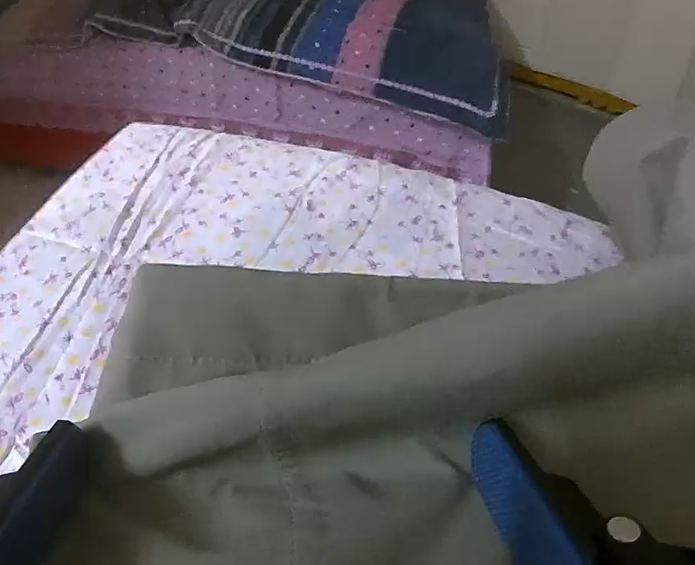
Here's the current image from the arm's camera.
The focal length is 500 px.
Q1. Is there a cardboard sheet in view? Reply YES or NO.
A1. NO

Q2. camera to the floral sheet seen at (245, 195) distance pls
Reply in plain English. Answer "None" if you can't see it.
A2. The estimated depth of the floral sheet seen at (245, 195) from the camera is 21.9cm.

